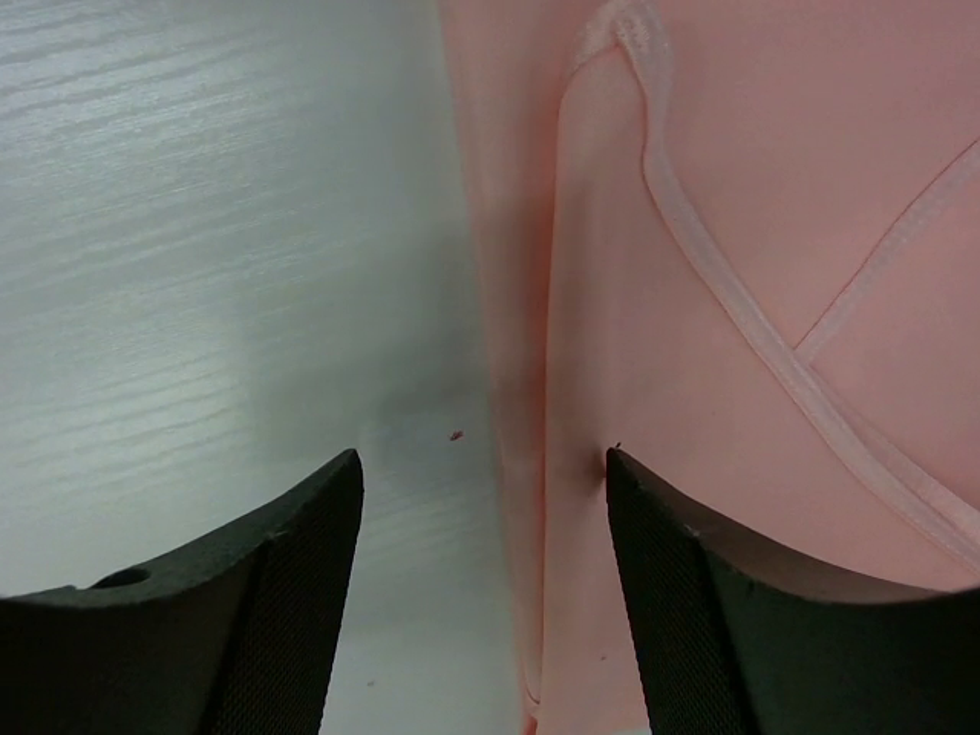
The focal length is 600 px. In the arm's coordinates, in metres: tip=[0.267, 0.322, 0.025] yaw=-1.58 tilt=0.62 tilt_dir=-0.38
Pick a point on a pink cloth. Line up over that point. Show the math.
Pink cloth: at (726, 192)
Going straight down, the gripper lands at: (466, 431)
Gap right in the picture ~ 0.070 m
Gap up in the picture ~ 0.062 m
Picture right, in the arm's axes = (cos(yaw), sin(yaw)) = (cos(-1.58), sin(-1.58)) = (-0.009, -1.000)
Picture up, in the arm's axes = (-sin(yaw), cos(yaw)) = (1.000, -0.009)
Move = gap right * picture right + gap up * picture up = 0.070 * (-0.009, -1.000) + 0.062 * (1.000, -0.009) = (0.061, -0.071) m
New position = tip + move = (0.267, 0.322) + (0.061, -0.071) = (0.328, 0.251) m
Distance to move = sqrt(0.061**2 + (-0.071)**2) = 0.094 m
Already lined up (within 0.02 m)? 0.094 >= 0.02, so no
